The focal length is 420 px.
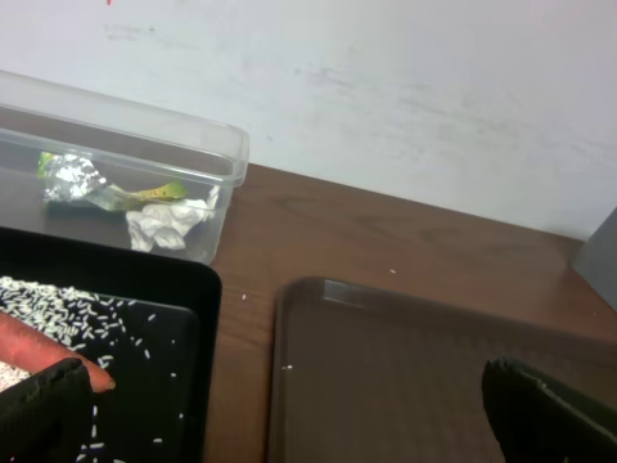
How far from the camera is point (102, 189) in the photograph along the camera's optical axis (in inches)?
12.54

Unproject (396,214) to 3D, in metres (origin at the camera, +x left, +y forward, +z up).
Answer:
(-0.125, 0.605, 0.025)

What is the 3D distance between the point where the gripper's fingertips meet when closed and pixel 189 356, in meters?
0.22

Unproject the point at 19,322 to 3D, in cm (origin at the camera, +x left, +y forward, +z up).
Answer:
(18.1, 25.0, -5.7)

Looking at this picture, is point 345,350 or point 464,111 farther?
point 464,111

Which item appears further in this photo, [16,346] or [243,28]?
[243,28]

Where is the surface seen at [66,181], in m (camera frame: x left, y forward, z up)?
(0.188, 0.312, 0.038)

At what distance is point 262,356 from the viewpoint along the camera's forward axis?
0.32m

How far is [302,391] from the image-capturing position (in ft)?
0.97

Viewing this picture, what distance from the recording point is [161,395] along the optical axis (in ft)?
0.85

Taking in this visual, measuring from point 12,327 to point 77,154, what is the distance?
128 mm

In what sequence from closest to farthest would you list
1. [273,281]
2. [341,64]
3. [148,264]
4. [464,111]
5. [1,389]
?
[1,389]
[148,264]
[273,281]
[341,64]
[464,111]

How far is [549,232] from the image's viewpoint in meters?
0.71

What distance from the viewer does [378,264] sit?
0.48 meters

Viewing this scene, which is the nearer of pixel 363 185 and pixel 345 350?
pixel 345 350

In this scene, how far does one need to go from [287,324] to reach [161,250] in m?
0.13

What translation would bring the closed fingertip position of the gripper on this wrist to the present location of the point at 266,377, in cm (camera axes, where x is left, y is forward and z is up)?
(2.4, 20.6, -7.2)

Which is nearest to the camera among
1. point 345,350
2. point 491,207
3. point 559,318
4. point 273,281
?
point 345,350

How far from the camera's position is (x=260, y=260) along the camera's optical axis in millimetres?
418

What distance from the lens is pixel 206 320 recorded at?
0.32 metres

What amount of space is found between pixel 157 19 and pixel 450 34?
0.37m

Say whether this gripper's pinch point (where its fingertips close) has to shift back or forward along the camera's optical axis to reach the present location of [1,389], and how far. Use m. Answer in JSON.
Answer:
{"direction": "forward", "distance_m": 0.133}

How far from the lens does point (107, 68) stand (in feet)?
1.74

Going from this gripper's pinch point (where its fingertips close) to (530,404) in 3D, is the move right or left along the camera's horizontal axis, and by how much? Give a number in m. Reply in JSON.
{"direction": "right", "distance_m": 0.047}

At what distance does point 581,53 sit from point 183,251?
57.4 centimetres

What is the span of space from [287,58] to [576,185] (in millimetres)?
487

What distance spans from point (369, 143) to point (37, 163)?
431 mm
